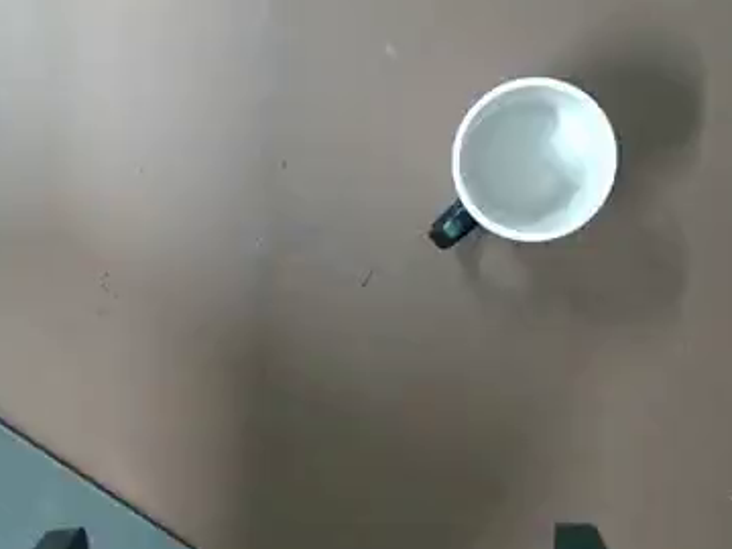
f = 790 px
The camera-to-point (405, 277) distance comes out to 55.9 cm.
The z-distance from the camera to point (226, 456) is 59.0 cm.
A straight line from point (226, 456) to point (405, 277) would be 19.0 cm long.
